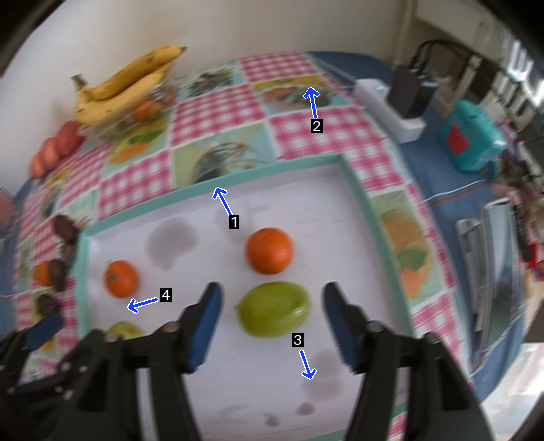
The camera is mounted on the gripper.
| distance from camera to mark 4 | 15.6 cm. |
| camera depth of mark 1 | 18.2 cm. |
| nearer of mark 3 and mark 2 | Mark 3. |
